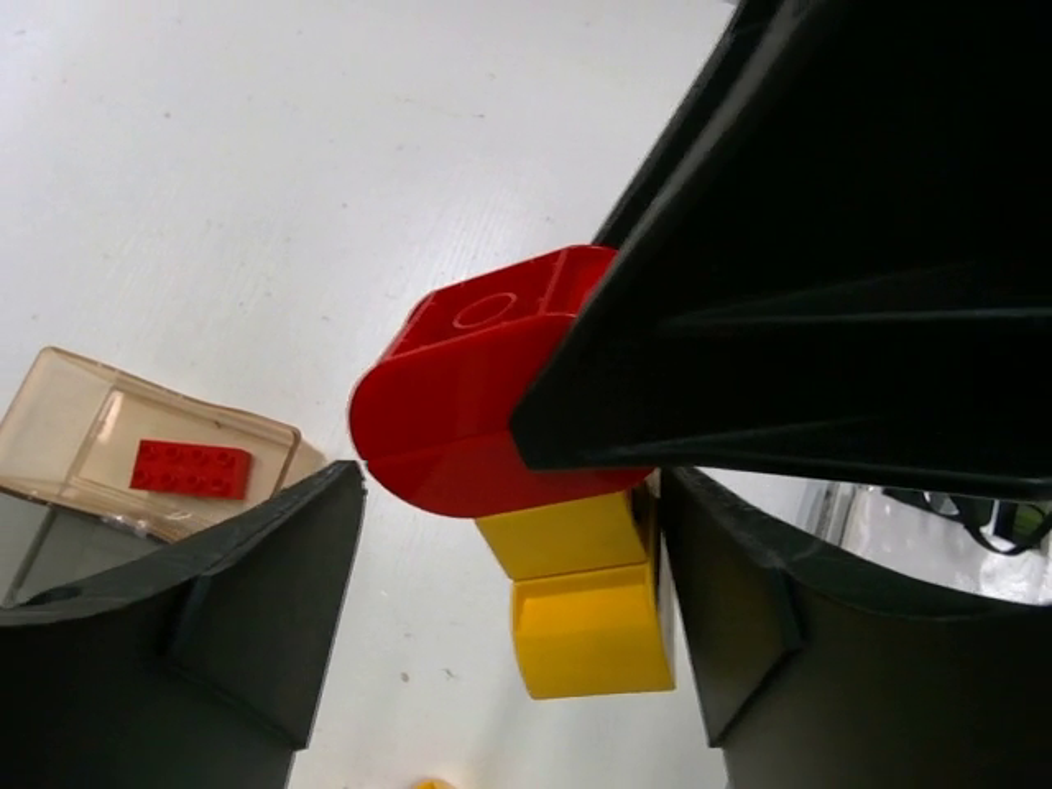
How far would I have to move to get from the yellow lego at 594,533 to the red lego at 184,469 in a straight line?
My estimate is 35.0 cm.
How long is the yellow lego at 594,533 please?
My estimate is 3.0 cm.
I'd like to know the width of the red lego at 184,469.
That'd be about 3.1 cm.
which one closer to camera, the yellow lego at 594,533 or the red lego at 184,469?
The yellow lego is in front.
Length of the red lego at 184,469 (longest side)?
It measures roughly 6.7 cm.
